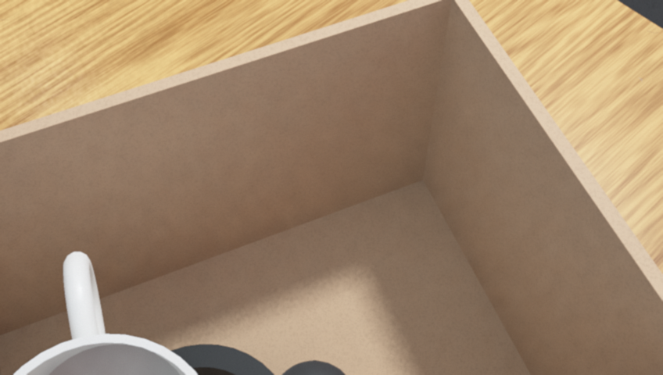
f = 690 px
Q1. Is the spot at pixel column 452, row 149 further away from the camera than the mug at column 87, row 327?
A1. yes

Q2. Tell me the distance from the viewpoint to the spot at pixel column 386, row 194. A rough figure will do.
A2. 47cm

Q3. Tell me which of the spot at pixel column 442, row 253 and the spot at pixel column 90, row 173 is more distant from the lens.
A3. the spot at pixel column 442, row 253

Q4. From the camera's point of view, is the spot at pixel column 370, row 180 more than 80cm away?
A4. no

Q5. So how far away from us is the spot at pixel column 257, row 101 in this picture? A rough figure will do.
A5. 34cm

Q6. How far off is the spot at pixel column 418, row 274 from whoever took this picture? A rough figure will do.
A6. 44cm

